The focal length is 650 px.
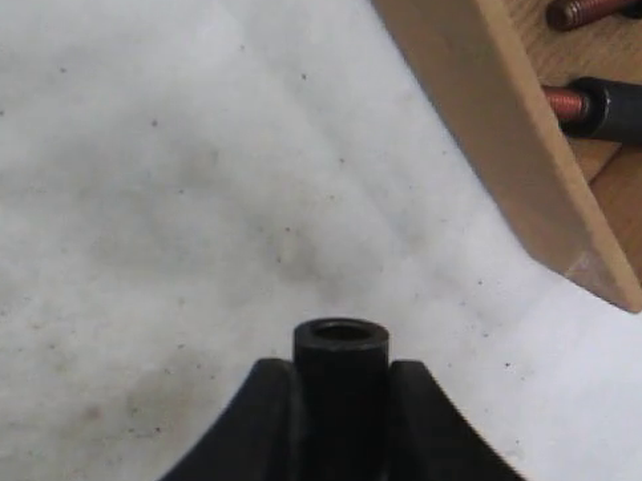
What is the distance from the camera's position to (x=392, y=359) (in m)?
0.20

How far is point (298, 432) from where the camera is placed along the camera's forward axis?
0.11 m

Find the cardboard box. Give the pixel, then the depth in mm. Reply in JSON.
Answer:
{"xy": [497, 112], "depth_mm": 152}

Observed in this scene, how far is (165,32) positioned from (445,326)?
0.402 feet

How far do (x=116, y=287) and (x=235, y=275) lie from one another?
0.03 m

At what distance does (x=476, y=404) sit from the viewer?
226mm

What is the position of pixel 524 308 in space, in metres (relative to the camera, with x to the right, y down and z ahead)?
(0.069, 0.023, 0.223)

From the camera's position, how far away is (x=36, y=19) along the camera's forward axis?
0.392 ft

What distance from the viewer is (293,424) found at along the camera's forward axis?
111mm

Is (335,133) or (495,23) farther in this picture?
(335,133)

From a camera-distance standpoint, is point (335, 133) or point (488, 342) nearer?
point (335, 133)

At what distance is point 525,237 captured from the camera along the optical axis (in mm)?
208

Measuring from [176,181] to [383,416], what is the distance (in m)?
0.07

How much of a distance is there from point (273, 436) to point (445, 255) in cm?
11.3

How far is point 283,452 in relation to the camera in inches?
4.16

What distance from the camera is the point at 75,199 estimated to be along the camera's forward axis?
133 mm

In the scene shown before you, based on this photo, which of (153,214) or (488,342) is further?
(488,342)

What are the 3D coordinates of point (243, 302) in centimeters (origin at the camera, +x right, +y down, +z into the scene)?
(-1.9, 1.5, 16.2)

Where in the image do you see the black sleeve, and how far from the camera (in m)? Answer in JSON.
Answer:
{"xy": [340, 423], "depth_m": 0.107}
